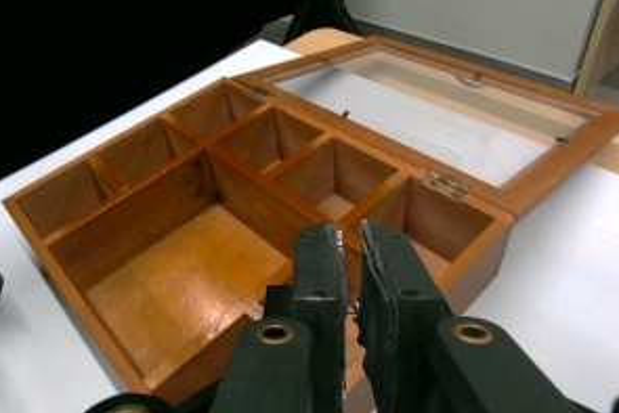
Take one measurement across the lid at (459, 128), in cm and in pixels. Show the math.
Actual size ≈ 25.8 cm
Edge pixels: (264, 69), (577, 164)
Size in pixels = √((577 - 264)² + (164 - 69)²) = 327 px
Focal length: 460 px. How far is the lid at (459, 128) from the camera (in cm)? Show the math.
Distance = focal length · actual size / size in pixels = 460 · 25.8 / 327 = 36.3 cm
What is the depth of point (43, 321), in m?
0.299
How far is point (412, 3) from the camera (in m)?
1.595
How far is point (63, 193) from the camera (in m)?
0.327
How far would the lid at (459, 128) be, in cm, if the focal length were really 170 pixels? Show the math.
Distance = focal length · actual size / size in pixels = 170 · 25.8 / 327 = 13.4 cm
